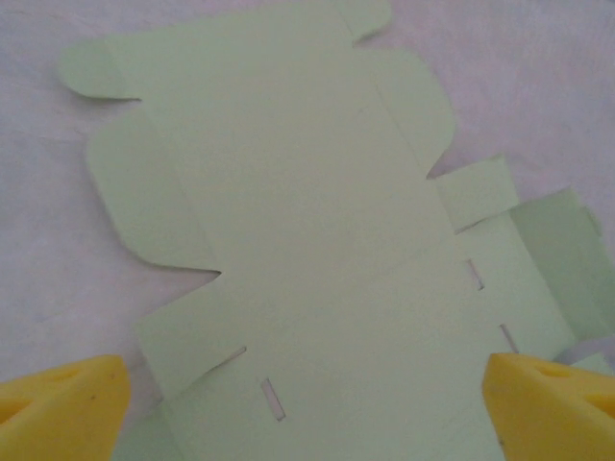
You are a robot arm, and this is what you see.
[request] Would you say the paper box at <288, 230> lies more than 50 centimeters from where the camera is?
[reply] No
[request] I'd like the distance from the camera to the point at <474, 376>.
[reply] 22.1 centimeters
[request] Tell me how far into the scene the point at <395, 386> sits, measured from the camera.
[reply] 20.5 centimeters
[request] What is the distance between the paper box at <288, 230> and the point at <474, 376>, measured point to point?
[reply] 14.0 centimeters
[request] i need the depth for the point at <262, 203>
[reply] 20.5 centimeters
